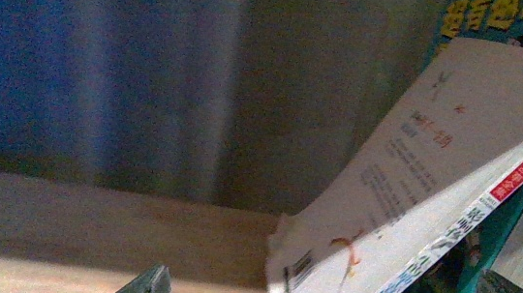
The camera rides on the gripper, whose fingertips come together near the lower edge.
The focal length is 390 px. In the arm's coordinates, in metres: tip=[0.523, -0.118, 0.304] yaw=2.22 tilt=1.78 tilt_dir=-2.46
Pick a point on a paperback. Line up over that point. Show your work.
Paperback: pixel (395, 214)
Spot straight below the gripper: below the picture
Error right in the picture ≈ 0.051 m
Error up in the picture ≈ 0.100 m
Picture right, in the arm's axes = (cos(yaw), sin(yaw)) = (cos(2.22), sin(2.22)) = (-0.605, 0.797)
Picture up, in the arm's axes = (-sin(yaw), cos(yaw)) = (-0.797, -0.605)
Move = error right · picture right + error up · picture up = 0.051 · (-0.605, 0.797) + 0.100 · (-0.797, -0.605) = (-0.111, -0.020) m
New position = tip + move = (0.523, -0.118) + (-0.111, -0.020) = (0.412, -0.138) m
Distance to move = √((-0.111)² + (-0.020)²) = 0.113 m
Lined up to begin with (within 0.02 m)? 0.113 ≥ 0.02, so no
